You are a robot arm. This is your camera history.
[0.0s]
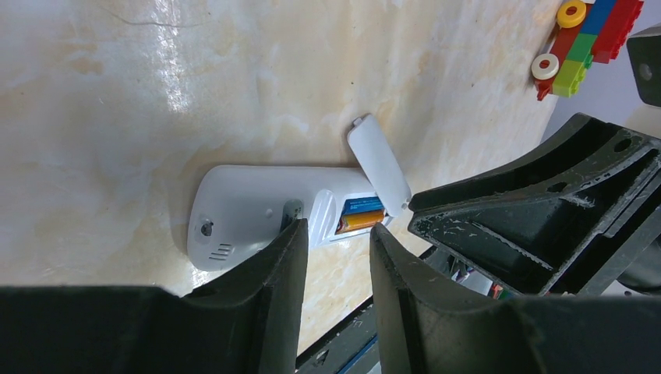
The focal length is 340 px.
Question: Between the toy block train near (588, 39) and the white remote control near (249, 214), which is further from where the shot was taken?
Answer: toy block train

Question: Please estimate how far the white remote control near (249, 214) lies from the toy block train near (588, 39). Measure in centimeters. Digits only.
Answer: 44.1

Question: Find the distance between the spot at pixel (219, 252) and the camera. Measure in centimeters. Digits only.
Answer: 13.2

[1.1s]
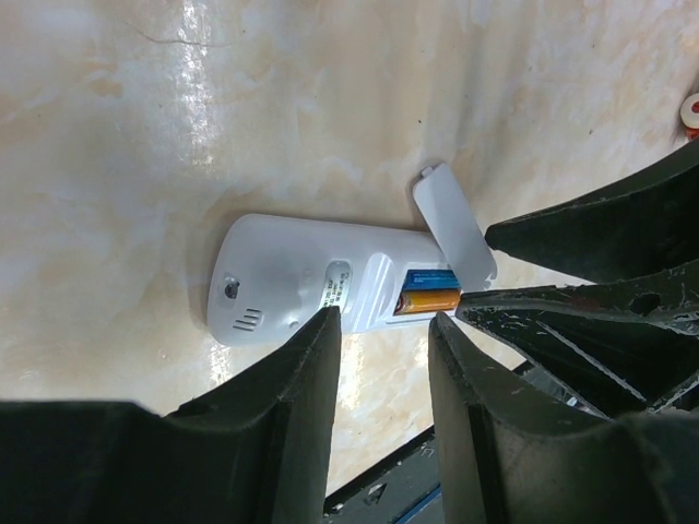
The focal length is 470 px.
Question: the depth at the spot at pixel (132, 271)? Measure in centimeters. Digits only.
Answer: 14.0

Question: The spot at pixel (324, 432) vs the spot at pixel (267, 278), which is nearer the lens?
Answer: spot at pixel (324, 432)

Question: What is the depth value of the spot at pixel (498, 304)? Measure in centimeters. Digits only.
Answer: 18.2

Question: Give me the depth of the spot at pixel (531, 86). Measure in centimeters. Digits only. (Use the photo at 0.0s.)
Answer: 43.8

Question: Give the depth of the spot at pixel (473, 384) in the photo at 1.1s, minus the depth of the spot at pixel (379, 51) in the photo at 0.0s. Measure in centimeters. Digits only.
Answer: -9.4

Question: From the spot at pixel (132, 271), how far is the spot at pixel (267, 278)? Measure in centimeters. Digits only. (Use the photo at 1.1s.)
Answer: 3.8

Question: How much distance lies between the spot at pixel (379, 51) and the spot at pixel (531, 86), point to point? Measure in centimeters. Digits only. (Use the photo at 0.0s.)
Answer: 35.2

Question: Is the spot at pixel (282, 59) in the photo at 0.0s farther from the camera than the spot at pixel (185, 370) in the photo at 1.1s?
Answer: Nope

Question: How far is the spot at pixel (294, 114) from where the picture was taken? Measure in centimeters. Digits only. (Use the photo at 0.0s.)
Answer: 15.3

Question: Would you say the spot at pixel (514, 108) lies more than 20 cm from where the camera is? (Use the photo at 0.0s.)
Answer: Yep

